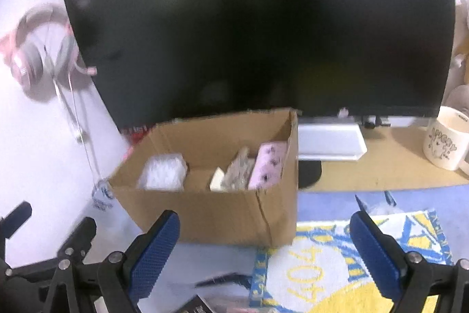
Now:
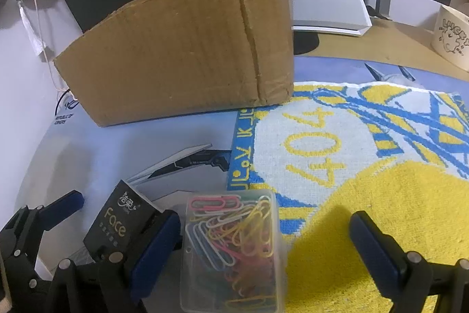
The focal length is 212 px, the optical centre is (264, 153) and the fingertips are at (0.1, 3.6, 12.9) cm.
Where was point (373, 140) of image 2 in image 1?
[347, 269]
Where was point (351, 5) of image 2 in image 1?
[349, 137]
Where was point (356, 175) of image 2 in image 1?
[331, 294]
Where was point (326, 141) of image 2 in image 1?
[314, 272]
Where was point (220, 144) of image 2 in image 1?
[244, 271]
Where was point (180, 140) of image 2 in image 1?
[216, 264]
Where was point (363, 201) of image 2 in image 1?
[333, 310]
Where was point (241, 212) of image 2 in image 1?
out of view
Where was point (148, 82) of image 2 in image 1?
[193, 227]
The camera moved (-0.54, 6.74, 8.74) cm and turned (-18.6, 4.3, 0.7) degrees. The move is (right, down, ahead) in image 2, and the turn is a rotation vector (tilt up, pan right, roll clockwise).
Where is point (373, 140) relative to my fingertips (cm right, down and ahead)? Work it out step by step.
Match in image 1: (347, 269)
Lens distortion: too large to triangulate
Depth by eye ≈ 14.4 cm
Right of the camera ≈ 8.2 cm
Down from the camera ≈ -1.0 cm
Offset = (right, down, depth) − fingertips = (8.2, -1.0, 14.4) − (0.1, 3.6, 12.9) = (8.1, -4.6, 1.5) cm
Would closing now pinch that exact spot? no
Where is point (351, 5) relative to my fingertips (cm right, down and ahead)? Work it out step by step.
Match in image 1: (349, 137)
Lens distortion: too large to triangulate
Depth by eye ≈ 20.8 cm
Right of the camera ≈ 11.4 cm
Down from the camera ≈ -19.2 cm
Offset = (right, down, depth) − fingertips = (11.4, -19.2, 20.8) − (0.1, 3.6, 12.9) = (11.3, -22.8, 7.9) cm
Would closing now pinch that exact spot? no
